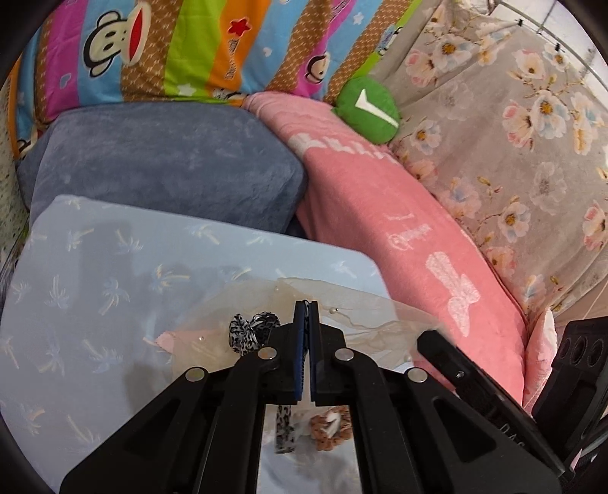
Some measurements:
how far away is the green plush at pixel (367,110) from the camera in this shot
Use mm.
935
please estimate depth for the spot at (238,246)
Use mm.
346
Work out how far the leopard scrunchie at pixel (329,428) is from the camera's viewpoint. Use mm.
223
